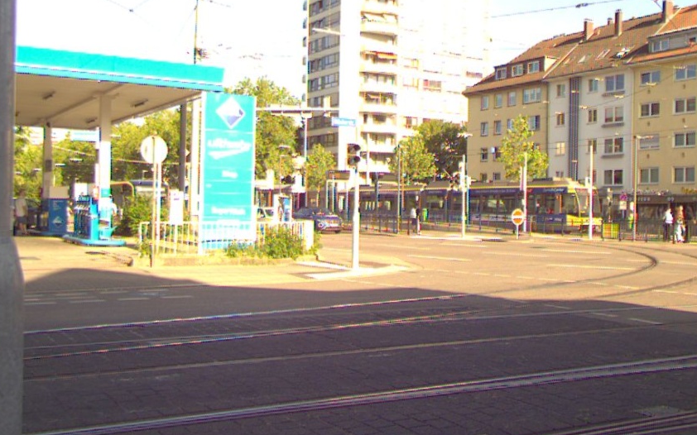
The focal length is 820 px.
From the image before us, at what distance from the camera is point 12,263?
16.6 meters

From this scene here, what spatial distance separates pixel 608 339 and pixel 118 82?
18.9 m

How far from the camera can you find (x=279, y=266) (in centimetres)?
1756

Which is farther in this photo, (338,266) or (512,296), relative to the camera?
(338,266)

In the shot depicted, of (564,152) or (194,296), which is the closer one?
(194,296)

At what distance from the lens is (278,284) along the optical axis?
46.2ft

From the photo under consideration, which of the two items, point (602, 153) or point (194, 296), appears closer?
point (194, 296)

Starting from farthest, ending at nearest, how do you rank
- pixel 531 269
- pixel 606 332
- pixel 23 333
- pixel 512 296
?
pixel 531 269
pixel 512 296
pixel 606 332
pixel 23 333

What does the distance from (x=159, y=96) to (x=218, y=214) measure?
938 cm

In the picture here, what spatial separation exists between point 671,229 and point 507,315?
3082cm

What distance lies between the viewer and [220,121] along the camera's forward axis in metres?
19.7

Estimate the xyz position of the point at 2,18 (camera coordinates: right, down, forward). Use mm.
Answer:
(-747, -413, 1742)

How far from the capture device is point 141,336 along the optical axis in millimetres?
8200

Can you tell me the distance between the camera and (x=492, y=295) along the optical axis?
1219 cm

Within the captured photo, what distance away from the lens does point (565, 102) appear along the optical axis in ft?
259

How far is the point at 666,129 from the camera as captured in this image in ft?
228

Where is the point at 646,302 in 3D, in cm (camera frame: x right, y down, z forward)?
(424, 116, 1167)

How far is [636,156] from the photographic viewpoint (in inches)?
2841

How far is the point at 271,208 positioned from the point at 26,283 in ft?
26.3

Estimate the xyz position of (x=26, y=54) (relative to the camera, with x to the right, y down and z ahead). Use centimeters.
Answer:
(-850, -412, 2130)

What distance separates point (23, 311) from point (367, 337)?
458 centimetres

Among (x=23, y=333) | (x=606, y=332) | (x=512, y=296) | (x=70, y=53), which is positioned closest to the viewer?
(x=23, y=333)

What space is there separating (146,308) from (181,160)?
965 inches
